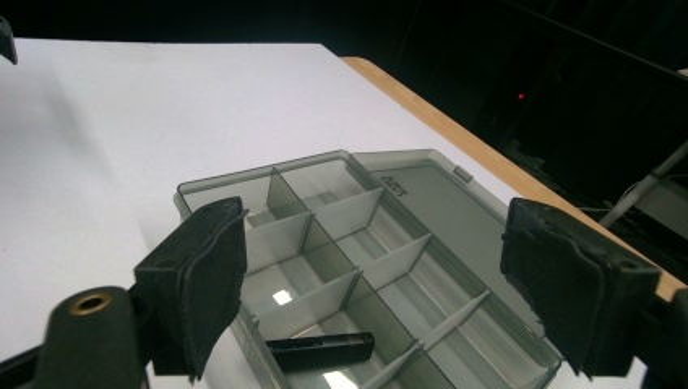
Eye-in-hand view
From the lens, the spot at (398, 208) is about 0.247 m away.
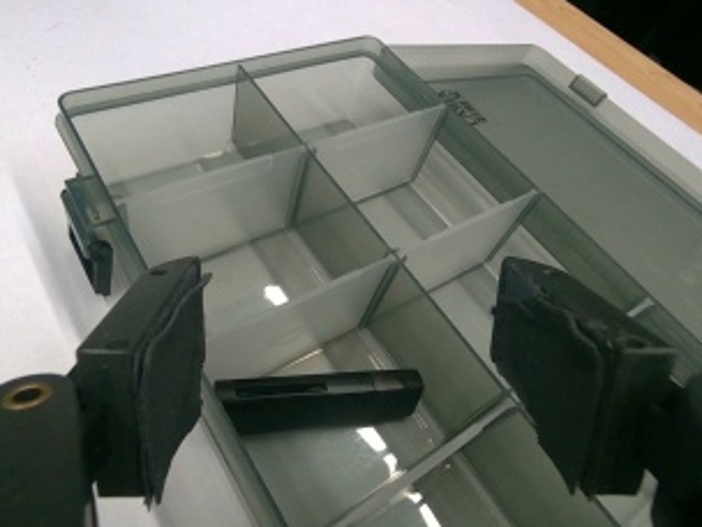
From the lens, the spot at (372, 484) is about 0.146 m away.
